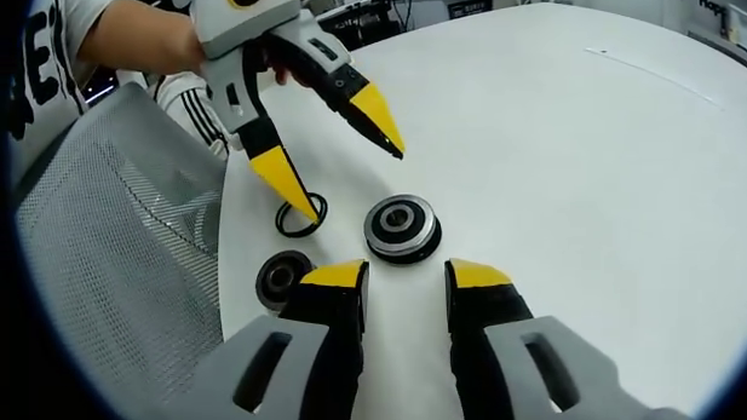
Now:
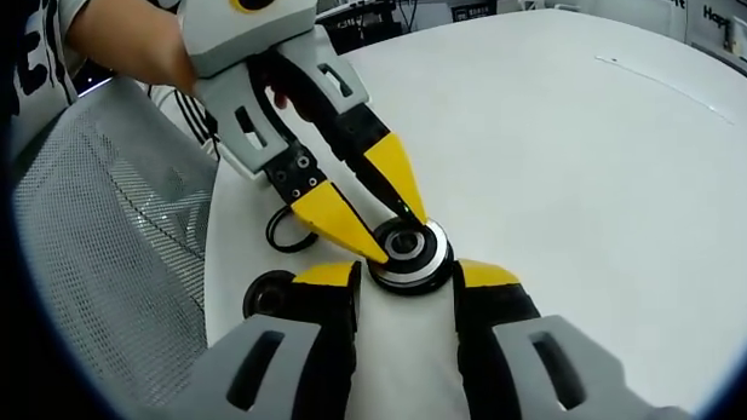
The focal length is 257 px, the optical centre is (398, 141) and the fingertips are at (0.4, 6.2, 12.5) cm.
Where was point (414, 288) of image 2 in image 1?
[405, 257]
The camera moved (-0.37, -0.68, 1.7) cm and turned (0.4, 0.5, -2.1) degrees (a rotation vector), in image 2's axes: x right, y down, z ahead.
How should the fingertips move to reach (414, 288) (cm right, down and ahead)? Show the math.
Same point in image 1: (405, 257)
Lens distortion: too large to triangulate
Estimated depth ≈ 10.8 cm
Right of the camera ≈ 0.8 cm
Down from the camera ≈ 7.0 cm
Offset = (right, down, depth) − fingertips = (0.8, 7.0, 10.8) − (0.4, 6.2, 12.5) = (0.4, 0.8, -1.7) cm
Would closing now pinch that exact spot? yes
